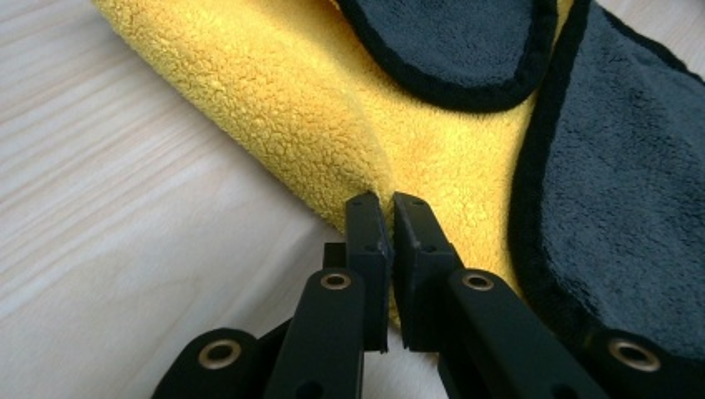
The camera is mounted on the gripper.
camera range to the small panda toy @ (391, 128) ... not in this picture
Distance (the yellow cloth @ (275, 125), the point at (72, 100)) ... 79 millimeters
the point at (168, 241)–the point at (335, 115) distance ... 62 millimeters
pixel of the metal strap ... not in view
